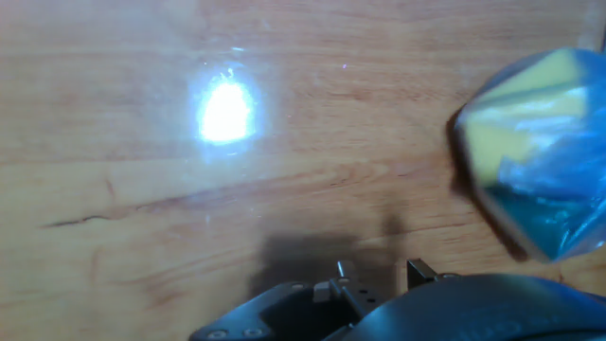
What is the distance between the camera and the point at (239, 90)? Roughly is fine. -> 428 mm
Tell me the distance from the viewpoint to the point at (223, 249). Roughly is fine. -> 428 mm
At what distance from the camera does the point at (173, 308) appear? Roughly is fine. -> 420 mm
